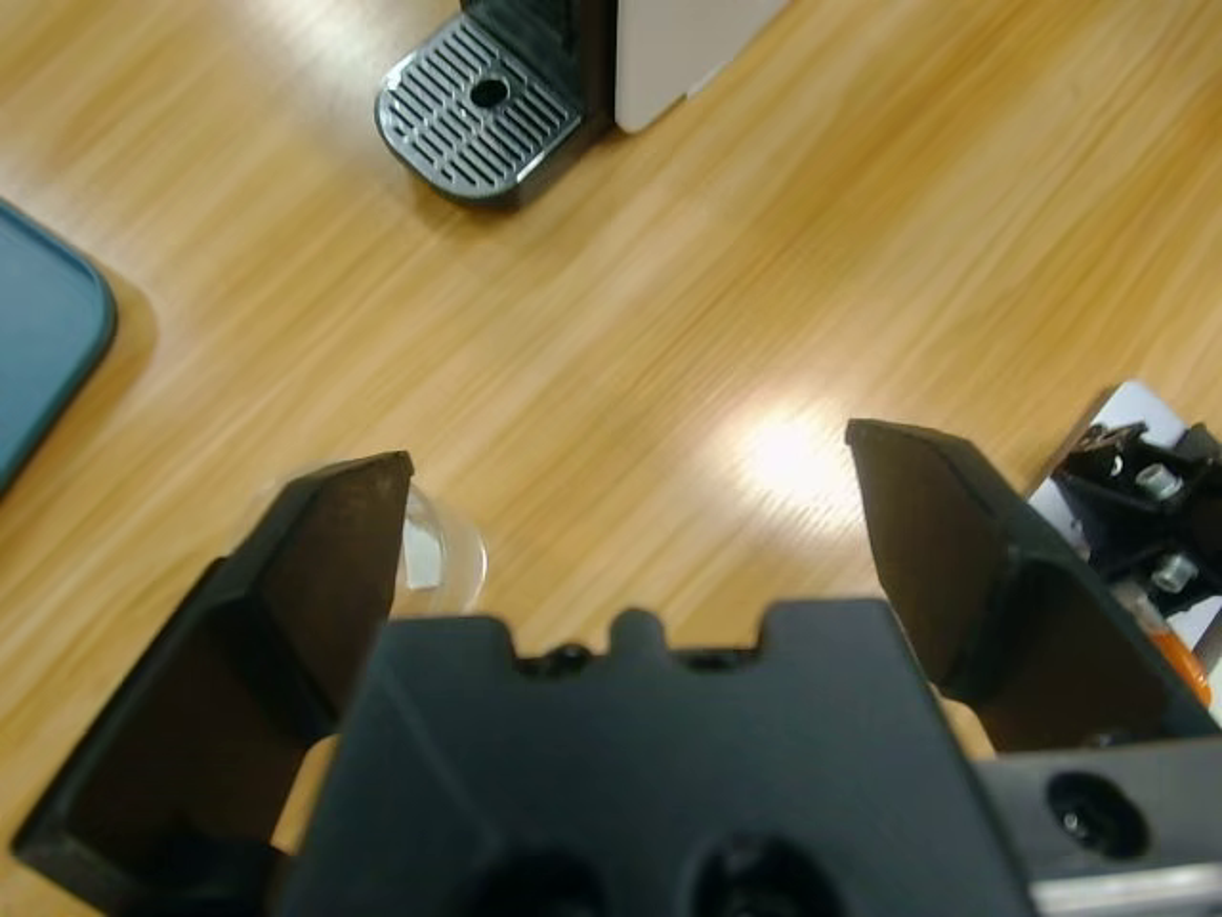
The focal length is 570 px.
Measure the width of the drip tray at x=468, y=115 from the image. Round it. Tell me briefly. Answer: Close to 9 cm.
